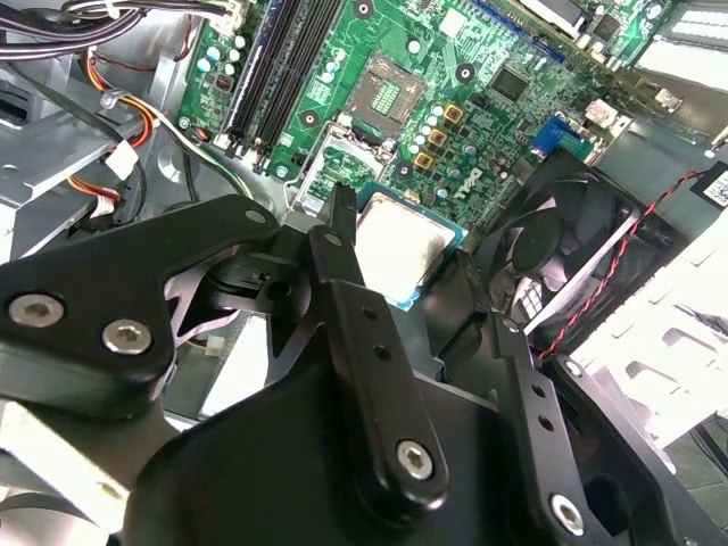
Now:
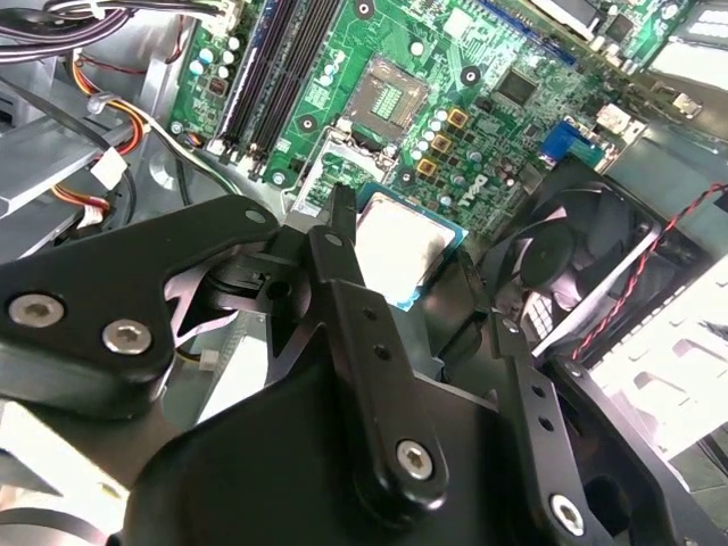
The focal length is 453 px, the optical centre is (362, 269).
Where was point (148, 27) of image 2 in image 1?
[158, 26]
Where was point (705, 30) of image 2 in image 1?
[687, 29]
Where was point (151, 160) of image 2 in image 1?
[159, 154]
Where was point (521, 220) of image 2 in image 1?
[514, 210]
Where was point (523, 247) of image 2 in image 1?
[515, 236]
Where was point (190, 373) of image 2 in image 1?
[197, 359]
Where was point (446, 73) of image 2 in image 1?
[442, 70]
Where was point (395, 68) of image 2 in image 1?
[393, 66]
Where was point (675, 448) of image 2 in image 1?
[667, 437]
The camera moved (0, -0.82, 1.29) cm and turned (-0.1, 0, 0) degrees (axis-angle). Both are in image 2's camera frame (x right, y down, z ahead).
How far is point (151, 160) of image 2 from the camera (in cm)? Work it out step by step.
Match in image 1: (159, 154)
Lens distortion: small
Corrected for the turn = (159, 154) rotated by (0.1, 0, 0) degrees = (159, 153)
Disparity in x = 159 - 151 = 8 px, too small to triangulate
Depth by eye ~ 31.4 cm
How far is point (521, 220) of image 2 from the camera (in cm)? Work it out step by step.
Match in image 1: (514, 210)
Lens distortion: small
Corrected for the turn = (514, 210) rotated by (0.1, 0, 0) degrees = (514, 209)
Disparity in y = 209 - 220 = -11 px
Pixels from centre = 209 - 269 = -60 px
Depth = (focal length * move down - pixels from centre * move ahead) / disparity = (453 * (-0.82) - (-60) * 1.29) / (-11) = (-371.46 - (-77.4)) / (-11) = -294.06 / (-11) = 26.7 cm
